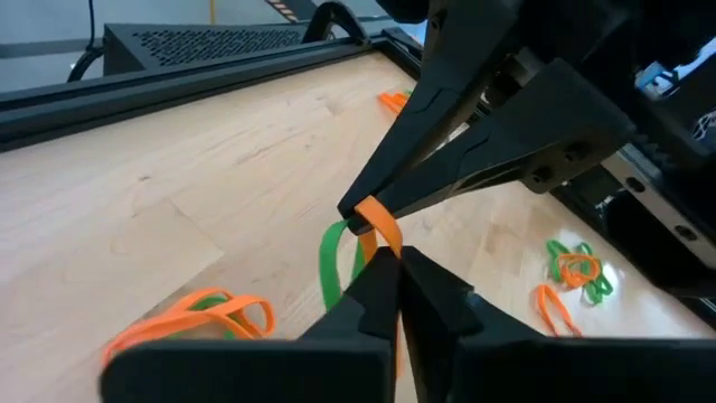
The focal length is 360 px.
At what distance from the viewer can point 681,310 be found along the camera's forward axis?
48.6cm

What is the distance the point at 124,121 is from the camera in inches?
9.12

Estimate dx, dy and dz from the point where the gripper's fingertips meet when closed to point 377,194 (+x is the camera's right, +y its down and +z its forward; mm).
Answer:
(-5, -22, 6)

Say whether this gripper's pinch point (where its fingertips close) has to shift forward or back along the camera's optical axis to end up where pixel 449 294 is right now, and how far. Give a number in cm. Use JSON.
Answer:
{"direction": "back", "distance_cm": 3.7}

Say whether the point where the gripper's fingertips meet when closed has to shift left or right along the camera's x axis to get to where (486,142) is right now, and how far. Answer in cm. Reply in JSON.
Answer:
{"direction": "right", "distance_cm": 2.7}

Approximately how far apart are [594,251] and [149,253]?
0.50 meters

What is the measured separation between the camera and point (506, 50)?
0.11 meters

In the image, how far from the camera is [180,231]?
0.20 m

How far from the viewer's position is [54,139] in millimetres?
200

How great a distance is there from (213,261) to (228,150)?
0.306 ft

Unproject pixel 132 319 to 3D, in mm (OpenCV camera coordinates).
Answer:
(-105, 53, 164)

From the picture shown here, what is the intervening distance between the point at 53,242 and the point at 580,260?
1.543 ft

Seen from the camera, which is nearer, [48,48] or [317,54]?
[317,54]

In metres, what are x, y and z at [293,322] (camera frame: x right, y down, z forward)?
(-0.038, 0.066, 0.203)

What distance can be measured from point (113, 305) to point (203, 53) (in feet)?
2.36

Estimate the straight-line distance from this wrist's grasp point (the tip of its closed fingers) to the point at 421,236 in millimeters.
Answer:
204

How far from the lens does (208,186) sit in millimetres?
233

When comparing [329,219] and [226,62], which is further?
[226,62]

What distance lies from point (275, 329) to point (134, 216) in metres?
0.10

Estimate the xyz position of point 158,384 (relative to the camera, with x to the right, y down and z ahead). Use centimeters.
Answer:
(-2.0, 1.8, 3.6)

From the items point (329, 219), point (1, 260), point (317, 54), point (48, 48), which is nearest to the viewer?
point (1, 260)

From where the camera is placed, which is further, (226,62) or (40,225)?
(226,62)

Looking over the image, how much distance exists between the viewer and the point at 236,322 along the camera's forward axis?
0.18 metres

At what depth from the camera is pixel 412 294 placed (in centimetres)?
8.2

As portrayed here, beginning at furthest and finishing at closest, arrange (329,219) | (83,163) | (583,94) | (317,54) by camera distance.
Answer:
(317,54)
(329,219)
(83,163)
(583,94)

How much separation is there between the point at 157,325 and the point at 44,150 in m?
0.12

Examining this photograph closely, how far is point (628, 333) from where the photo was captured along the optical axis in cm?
38.0
